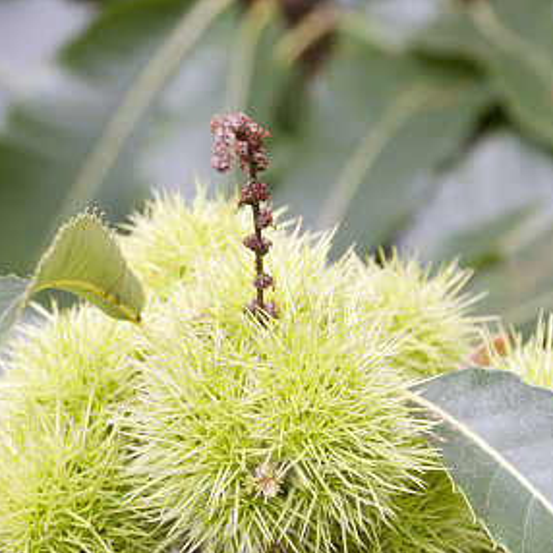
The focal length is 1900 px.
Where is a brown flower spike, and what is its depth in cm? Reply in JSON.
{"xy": [250, 194], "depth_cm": 30.0}
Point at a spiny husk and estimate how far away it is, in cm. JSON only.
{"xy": [58, 497], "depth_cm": 32.5}
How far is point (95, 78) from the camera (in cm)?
57.7
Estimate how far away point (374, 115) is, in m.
0.556
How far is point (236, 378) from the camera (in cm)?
31.8
